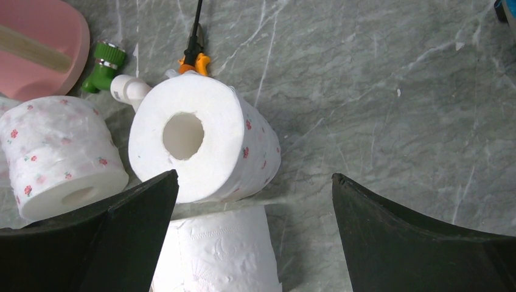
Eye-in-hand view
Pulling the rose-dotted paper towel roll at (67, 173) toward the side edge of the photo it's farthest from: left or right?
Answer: right
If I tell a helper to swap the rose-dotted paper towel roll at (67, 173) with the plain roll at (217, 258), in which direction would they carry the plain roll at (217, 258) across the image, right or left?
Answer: left
